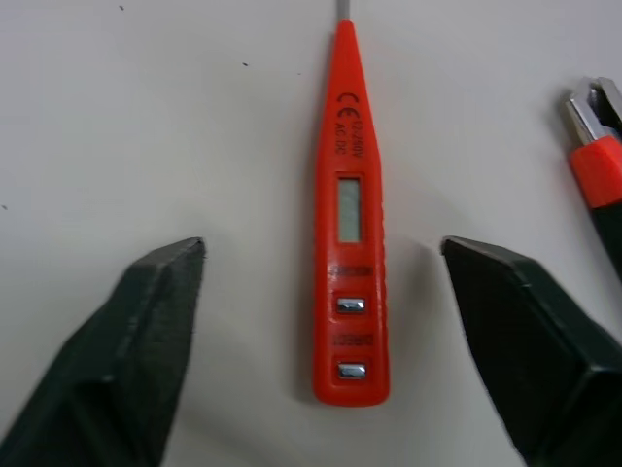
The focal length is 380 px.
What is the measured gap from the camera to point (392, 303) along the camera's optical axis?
0.322 ft

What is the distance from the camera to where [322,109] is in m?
0.108

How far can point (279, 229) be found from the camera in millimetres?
100

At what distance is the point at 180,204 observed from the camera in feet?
0.328

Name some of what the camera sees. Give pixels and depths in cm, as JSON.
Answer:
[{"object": "orange voltage tester pen", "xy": [353, 223], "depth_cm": 9.5}]

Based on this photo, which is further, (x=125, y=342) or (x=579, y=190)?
(x=579, y=190)

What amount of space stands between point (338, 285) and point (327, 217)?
17mm

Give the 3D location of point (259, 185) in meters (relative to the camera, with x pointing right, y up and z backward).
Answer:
(-0.014, 0.013, -0.102)

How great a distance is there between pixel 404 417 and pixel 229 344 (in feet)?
0.149

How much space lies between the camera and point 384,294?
0.303 feet

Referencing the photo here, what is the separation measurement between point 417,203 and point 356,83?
37mm

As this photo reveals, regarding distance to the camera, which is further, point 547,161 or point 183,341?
point 547,161

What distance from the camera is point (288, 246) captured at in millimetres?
99

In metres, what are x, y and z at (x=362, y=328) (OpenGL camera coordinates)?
(0.012, -0.022, -0.090)

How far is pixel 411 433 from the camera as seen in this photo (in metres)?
0.089

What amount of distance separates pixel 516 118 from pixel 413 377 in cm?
8.2

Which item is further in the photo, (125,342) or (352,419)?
(352,419)

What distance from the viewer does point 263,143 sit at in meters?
0.104
